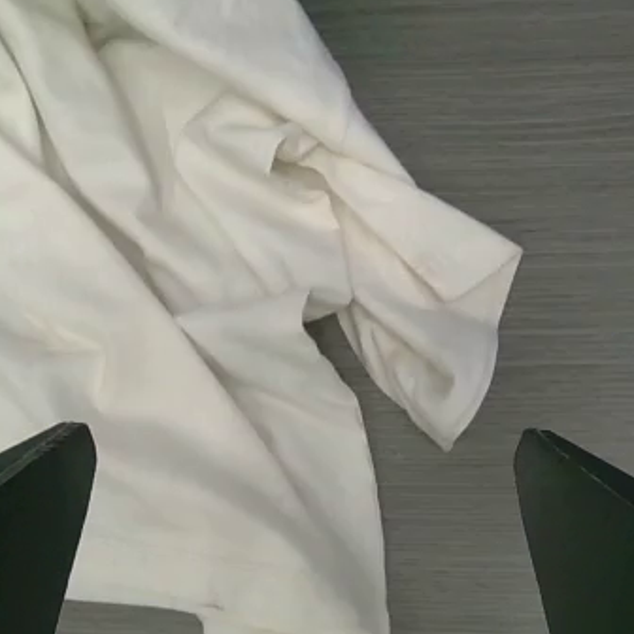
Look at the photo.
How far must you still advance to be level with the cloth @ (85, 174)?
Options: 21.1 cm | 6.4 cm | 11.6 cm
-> 21.1 cm
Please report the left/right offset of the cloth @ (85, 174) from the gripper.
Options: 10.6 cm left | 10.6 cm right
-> 10.6 cm left
